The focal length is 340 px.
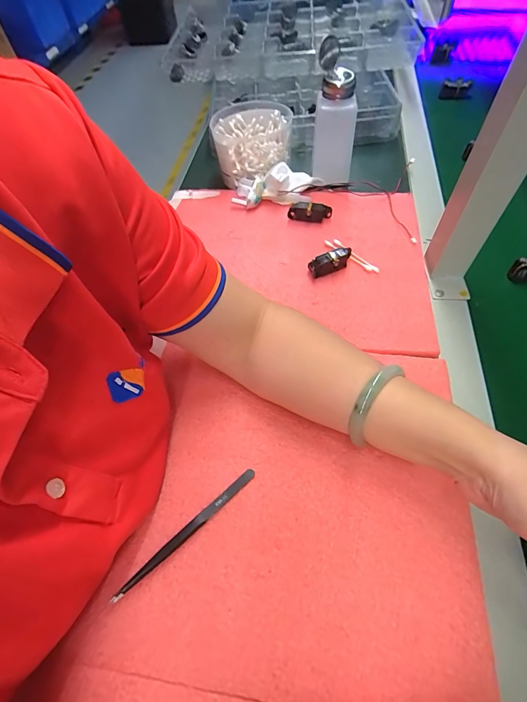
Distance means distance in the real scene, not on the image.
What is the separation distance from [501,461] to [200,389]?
24.8cm

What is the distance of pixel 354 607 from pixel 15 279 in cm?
29.5

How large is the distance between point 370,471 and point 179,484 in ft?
0.533

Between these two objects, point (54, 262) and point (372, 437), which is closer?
point (54, 262)

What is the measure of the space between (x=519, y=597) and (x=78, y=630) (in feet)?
1.025

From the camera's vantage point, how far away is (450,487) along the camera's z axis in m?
0.275

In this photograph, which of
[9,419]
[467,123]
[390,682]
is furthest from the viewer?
[467,123]

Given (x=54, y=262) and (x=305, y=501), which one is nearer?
(x=54, y=262)

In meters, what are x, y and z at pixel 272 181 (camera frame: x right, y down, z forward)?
(0.012, -0.231, 0.468)

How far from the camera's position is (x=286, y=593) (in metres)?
0.250

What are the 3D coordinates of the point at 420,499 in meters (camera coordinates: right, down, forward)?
(0.125, 0.118, 0.274)

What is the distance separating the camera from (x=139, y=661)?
0.235 metres

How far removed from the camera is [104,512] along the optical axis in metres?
0.234

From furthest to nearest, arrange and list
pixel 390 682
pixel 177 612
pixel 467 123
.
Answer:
pixel 467 123 > pixel 177 612 > pixel 390 682

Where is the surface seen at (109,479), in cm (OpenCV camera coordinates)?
(-10.8, 9.1, 24.3)

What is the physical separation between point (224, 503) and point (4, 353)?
0.634 feet

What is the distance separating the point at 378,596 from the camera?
245 millimetres

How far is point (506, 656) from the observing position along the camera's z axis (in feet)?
0.745

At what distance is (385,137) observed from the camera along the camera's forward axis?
1.834 ft

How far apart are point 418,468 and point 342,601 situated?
116 millimetres

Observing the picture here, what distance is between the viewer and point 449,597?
240 millimetres

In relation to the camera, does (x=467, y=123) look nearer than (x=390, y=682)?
No

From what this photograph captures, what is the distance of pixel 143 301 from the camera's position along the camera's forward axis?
243 mm
